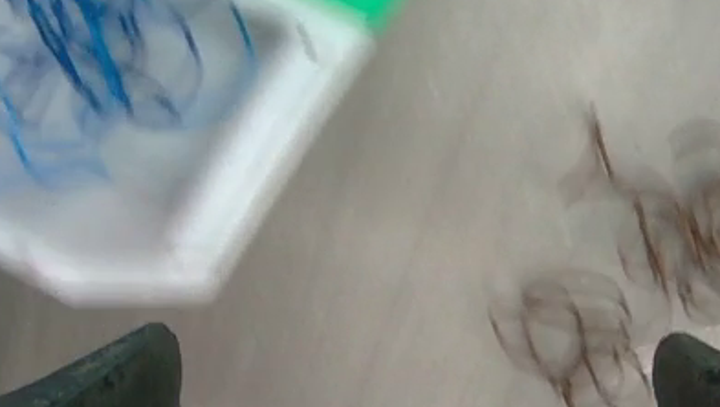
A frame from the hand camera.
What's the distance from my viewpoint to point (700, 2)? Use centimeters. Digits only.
30.1

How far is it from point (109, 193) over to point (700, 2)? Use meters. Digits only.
0.241

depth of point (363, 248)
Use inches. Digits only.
13.2

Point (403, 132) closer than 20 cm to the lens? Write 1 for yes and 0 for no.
0

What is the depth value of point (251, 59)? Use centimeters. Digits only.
30.6

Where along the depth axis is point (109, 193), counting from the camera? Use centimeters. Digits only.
31.6

